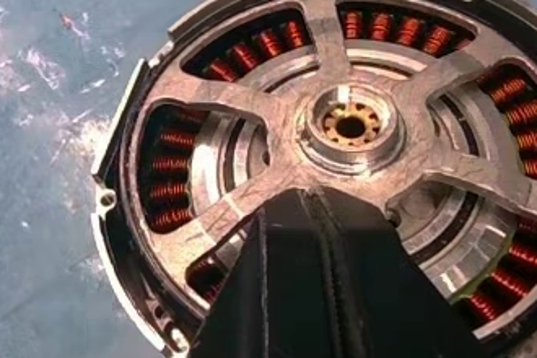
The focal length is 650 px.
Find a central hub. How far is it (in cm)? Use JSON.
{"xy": [349, 124], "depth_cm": 11.6}
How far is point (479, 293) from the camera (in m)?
0.106
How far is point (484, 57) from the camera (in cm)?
12.1
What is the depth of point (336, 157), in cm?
11.0
